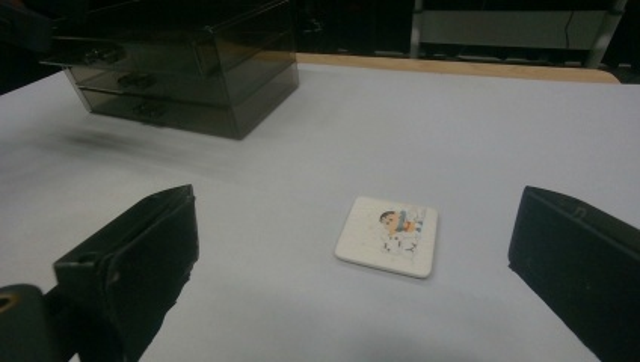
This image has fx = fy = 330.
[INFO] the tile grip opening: 5.9 cm
